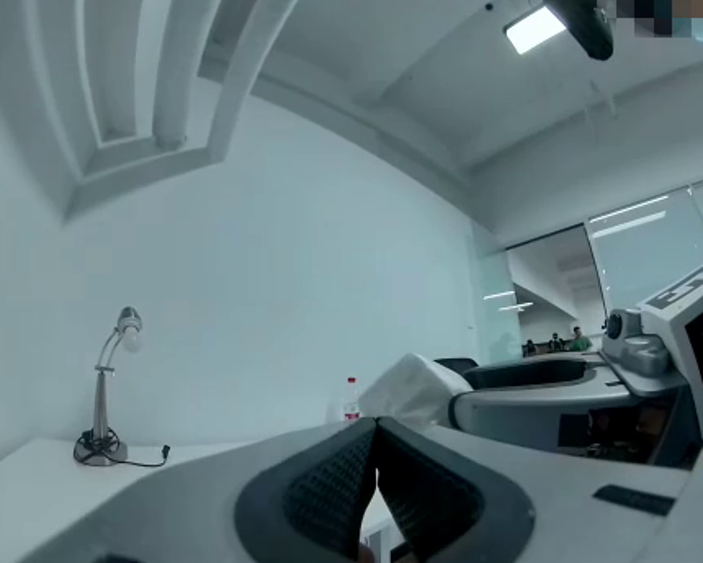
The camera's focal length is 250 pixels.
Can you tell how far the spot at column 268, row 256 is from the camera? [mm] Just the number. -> 1008
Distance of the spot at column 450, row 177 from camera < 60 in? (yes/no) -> no
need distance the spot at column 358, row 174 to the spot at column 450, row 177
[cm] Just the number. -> 151.1
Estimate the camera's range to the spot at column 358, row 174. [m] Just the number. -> 1.446
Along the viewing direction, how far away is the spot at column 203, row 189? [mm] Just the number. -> 916
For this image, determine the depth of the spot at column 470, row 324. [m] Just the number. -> 1.730
